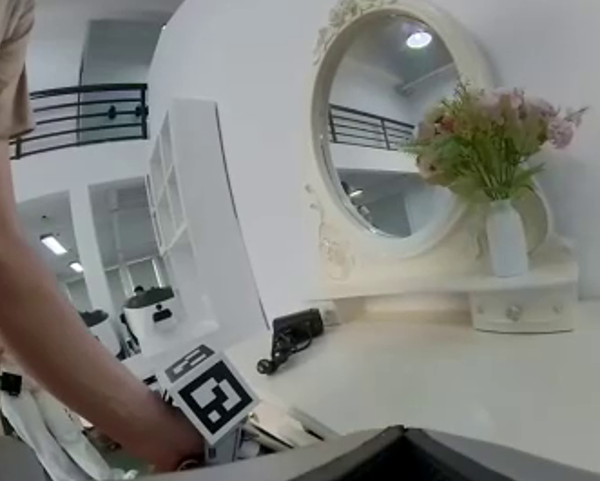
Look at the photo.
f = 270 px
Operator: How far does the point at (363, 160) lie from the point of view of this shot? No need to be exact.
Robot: Maybe 718 millimetres.
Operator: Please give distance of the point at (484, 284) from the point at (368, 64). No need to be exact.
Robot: Close to 617 millimetres.
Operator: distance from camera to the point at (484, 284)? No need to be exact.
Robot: It's about 352 millimetres away.
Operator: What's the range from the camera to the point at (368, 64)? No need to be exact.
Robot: About 661 millimetres.
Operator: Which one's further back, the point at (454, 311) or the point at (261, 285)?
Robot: Farther: the point at (261, 285)
